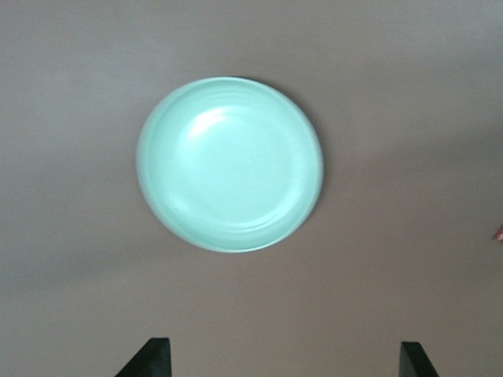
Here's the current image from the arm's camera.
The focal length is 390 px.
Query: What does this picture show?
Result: It shows a pale green plate on a bare greyish surface, seen from above, with the dark tips of an open gripper at the bottom.
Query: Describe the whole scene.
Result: A round, shiny mint green plate sits on a plain grey-brown surface. Two dark gripper tips show at the bottom edge of the photo. A small bit of something reddish is just visible at the right edge.
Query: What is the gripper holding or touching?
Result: Nothing, as far as can be seen.
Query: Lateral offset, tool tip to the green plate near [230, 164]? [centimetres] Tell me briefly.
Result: That's 8.3 cm to the left.
